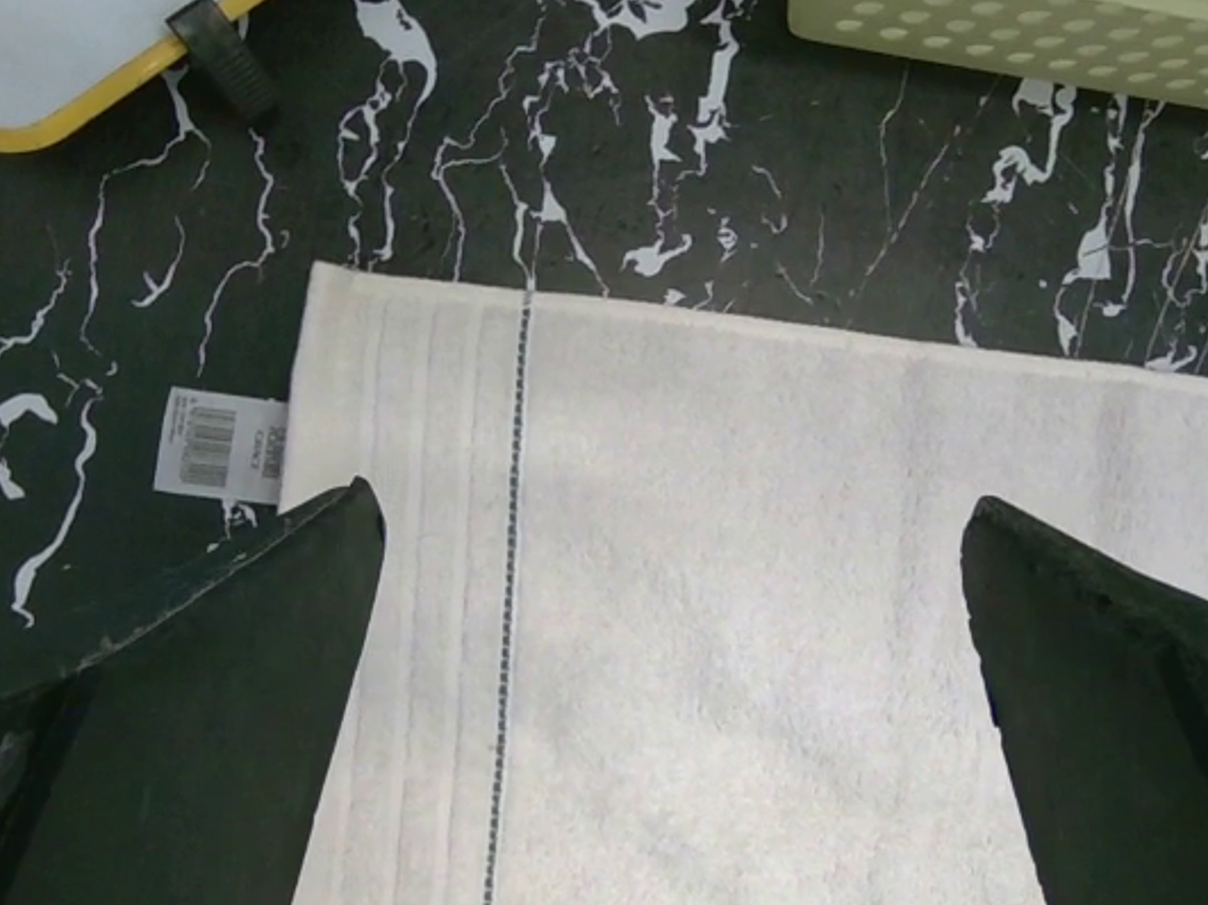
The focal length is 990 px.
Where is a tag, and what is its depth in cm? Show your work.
Position in the image: (224, 430)
Edge pixels: (159, 438), (281, 455)
Span in the image = √((281 - 159)² + (455 - 438)²) = 123 px
Actual span ≈ 3.4 cm
Depth = focal length × actual span / span in the image = 990 × 3.4 / 123 = 27.4 cm
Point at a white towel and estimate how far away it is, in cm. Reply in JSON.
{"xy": [720, 471], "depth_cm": 31.4}
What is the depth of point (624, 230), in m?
0.310
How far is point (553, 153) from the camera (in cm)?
30.5
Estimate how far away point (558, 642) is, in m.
0.303
